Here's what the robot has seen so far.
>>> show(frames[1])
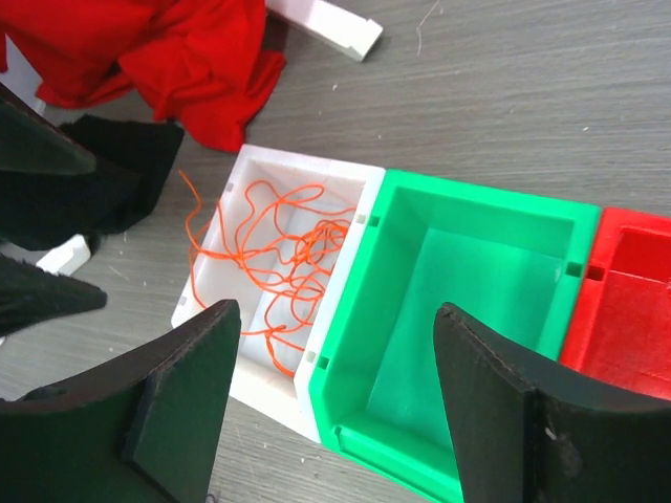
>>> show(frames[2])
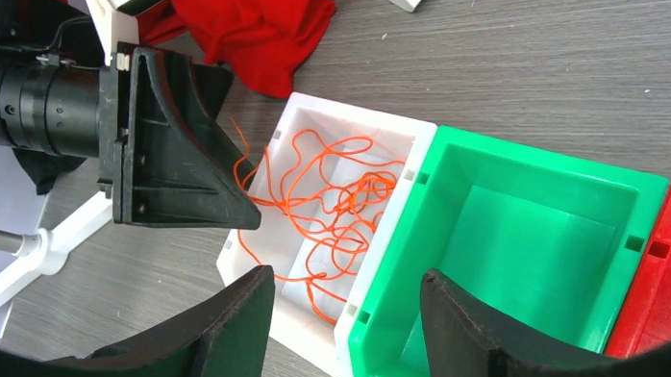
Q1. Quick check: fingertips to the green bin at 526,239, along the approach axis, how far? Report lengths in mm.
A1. 94

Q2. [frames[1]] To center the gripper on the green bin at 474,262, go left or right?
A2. right

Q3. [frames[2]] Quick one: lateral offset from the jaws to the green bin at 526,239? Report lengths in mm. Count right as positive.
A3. 123

